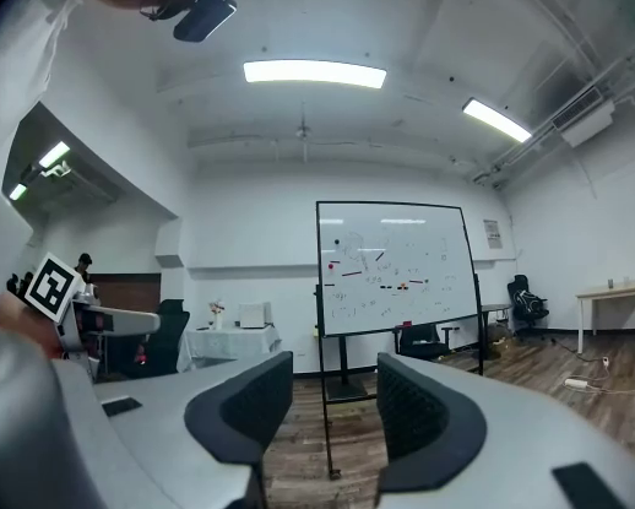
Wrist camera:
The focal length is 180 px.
**Depth estimate for the whiteboard @ (396, 269), please. Tell me briefly.**
123 centimetres, roughly.

**How much more depth does the cloth-covered table @ (231, 345) have than the black wheeled stand @ (327, 431)? Tell me briefly.**
Around 72 centimetres deeper.

**Is it the case that the spot at (389, 104) lies farther from the camera than the spot at (414, 353)? Return a boolean.**
true

**When you look at this photo, can you tell me which of the two, the spot at (307, 398) or the spot at (183, 144), is positioned farther away from the camera that took it? Answer in a sentence.**
It's the spot at (183, 144).

**What's the z-distance of the spot at (425, 133) from the camera? Tell me briefly.**
237 centimetres, roughly.

